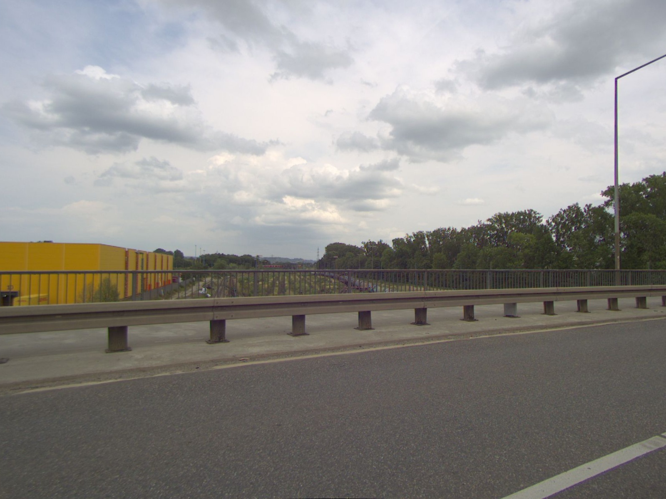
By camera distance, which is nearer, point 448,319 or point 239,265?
point 448,319

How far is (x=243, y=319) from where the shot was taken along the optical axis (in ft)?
25.5

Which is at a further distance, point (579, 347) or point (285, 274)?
point (285, 274)

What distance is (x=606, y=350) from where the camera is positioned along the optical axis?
6192mm

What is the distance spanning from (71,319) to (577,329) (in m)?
8.46

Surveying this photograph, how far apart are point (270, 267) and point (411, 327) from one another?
368 centimetres

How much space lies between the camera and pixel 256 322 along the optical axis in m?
7.47

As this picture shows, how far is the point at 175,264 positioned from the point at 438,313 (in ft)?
18.5

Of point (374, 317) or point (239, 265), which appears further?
point (239, 265)

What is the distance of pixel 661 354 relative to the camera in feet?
19.6

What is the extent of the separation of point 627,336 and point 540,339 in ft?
5.96

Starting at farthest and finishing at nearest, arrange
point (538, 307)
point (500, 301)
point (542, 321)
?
point (538, 307) → point (500, 301) → point (542, 321)

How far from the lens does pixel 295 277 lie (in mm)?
9683

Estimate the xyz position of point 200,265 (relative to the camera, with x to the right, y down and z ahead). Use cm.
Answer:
(-281, 33, 869)

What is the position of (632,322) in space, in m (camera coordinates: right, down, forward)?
(6.41, 1.52, 8.70)

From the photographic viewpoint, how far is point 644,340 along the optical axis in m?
6.97

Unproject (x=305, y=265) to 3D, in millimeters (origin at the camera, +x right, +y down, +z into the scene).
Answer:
(-664, 380, 9809)

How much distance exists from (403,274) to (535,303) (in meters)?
3.75

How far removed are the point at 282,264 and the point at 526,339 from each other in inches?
209

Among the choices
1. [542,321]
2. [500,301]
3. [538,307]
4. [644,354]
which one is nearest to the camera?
[644,354]

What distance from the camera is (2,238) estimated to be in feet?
261

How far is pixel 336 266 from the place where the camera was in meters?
10.2

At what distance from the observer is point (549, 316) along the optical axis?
29.2ft
